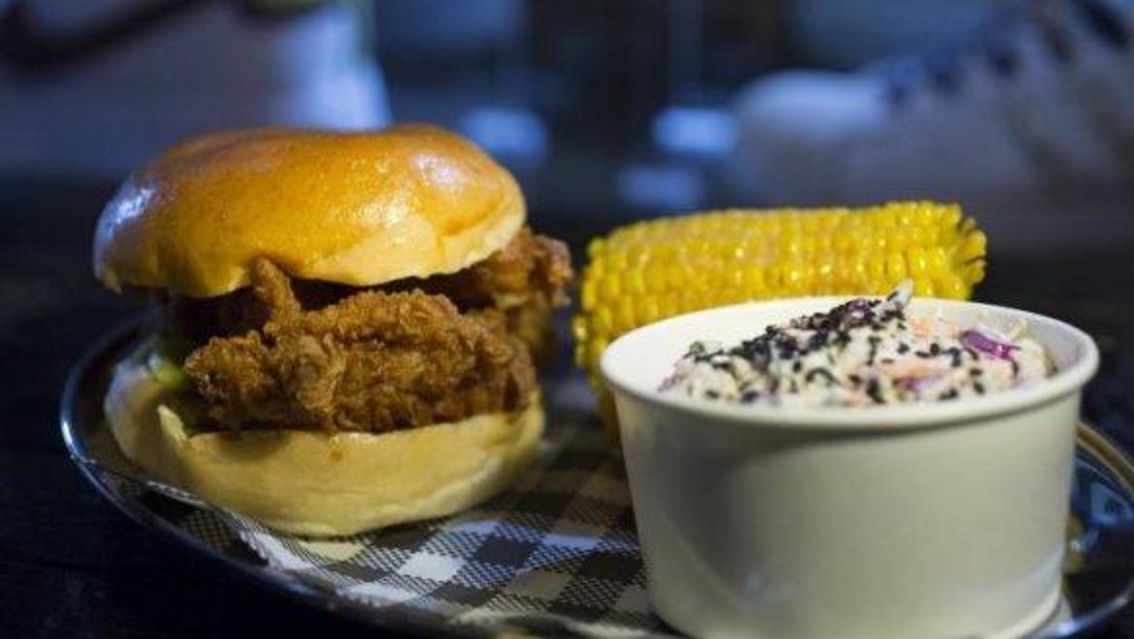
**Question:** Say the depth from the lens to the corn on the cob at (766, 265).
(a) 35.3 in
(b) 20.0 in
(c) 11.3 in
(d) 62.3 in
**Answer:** b

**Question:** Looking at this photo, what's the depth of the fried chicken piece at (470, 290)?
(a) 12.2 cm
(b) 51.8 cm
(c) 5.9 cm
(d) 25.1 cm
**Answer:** b

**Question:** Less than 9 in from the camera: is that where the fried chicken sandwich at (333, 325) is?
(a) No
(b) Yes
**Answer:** a

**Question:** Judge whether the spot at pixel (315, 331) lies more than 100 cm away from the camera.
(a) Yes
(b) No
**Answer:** b

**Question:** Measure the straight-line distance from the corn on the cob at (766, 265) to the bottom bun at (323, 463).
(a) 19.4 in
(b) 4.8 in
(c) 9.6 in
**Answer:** b

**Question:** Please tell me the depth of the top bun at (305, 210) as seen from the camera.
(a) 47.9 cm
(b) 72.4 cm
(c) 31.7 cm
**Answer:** a

